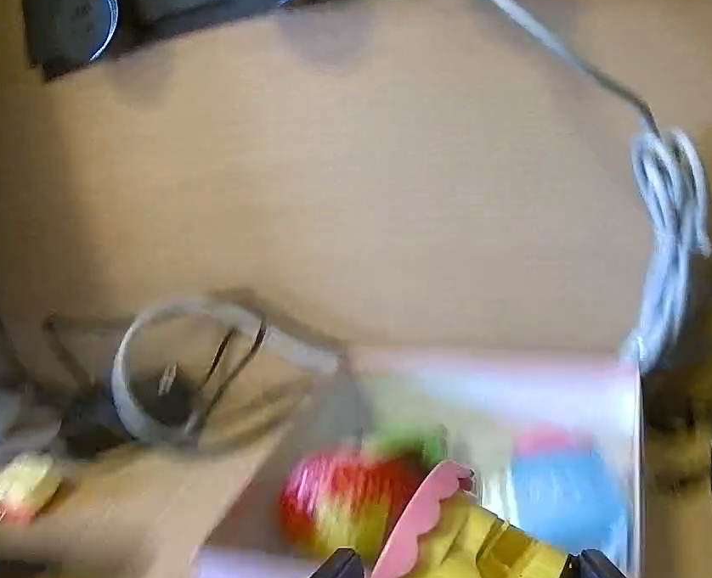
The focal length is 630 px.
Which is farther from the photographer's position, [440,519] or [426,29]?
[426,29]

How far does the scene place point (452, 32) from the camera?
35.4 centimetres

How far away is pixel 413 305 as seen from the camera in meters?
0.43

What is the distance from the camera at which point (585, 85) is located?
33.7cm

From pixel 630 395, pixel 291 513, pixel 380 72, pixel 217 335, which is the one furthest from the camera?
pixel 217 335

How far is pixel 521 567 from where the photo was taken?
0.11m

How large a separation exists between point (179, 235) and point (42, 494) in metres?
0.22

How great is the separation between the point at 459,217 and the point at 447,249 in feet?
0.07

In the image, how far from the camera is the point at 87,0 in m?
0.40

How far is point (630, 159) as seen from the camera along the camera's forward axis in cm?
34.3

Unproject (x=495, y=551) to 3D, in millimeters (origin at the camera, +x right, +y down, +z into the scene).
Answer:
(27, 51, 114)

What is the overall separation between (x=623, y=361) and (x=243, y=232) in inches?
10.71

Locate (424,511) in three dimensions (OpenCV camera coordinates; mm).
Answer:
(13, 43, 118)

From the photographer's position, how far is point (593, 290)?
37.9 centimetres

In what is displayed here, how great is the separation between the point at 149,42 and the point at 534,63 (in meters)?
0.26

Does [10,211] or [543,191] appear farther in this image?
[10,211]

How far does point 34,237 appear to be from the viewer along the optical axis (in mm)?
518

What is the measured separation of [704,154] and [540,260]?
0.12 meters

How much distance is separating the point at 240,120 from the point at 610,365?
286 mm

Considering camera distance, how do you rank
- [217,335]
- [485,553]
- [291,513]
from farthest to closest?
[217,335] → [291,513] → [485,553]

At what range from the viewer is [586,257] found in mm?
373

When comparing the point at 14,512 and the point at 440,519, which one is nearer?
the point at 440,519

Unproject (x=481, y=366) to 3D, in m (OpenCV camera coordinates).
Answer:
(0.075, 0.046, 0.375)
